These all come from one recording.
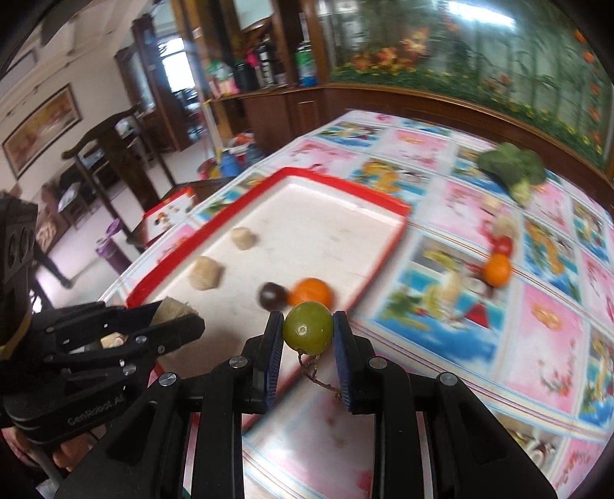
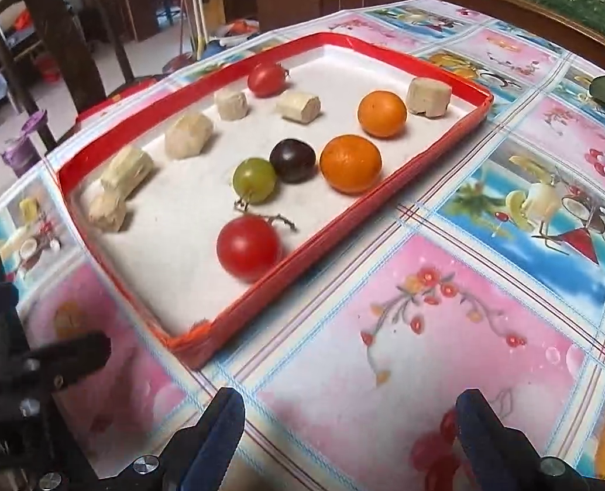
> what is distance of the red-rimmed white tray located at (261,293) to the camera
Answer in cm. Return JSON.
{"answer_cm": 15.0}
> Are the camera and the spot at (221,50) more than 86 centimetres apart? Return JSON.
{"answer": true}
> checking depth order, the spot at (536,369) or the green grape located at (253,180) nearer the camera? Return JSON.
{"answer": "spot at (536,369)"}
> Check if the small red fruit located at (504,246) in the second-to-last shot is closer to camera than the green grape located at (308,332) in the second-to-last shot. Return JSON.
{"answer": false}
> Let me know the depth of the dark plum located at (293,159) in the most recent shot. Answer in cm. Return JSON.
{"answer_cm": 21.0}
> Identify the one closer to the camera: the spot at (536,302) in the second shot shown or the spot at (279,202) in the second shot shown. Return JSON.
{"answer": "spot at (536,302) in the second shot shown"}
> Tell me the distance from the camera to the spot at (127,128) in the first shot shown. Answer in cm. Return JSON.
{"answer_cm": 230.8}
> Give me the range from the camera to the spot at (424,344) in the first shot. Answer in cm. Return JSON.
{"answer_cm": 17.1}
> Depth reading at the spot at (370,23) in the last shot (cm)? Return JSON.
{"answer_cm": 42.2}
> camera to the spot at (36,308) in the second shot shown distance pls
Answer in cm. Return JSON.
{"answer_cm": 18.3}
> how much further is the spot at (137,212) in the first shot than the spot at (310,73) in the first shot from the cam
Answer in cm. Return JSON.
{"answer_cm": 89.1}
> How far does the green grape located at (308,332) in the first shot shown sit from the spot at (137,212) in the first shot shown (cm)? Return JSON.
{"answer_cm": 261.0}
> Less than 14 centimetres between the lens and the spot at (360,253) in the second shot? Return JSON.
{"answer": false}
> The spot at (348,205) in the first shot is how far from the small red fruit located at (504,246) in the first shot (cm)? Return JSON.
{"answer_cm": 20.0}
